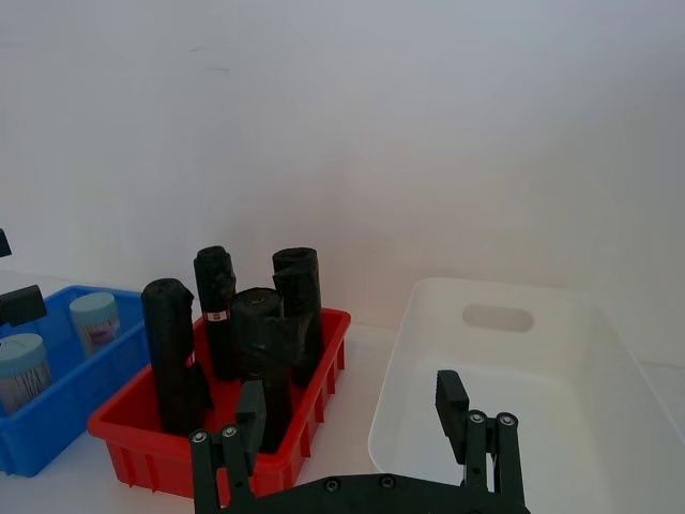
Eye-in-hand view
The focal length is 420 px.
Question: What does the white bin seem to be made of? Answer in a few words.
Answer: Smooth plastic

Question: How far does the blue box at column 63, row 411 lie from the point of view of this shot? Tell me briefly.
Answer: Estimated at 39.9 centimeters.

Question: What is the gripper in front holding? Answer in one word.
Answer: Nothing

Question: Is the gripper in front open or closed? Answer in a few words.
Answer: It is open

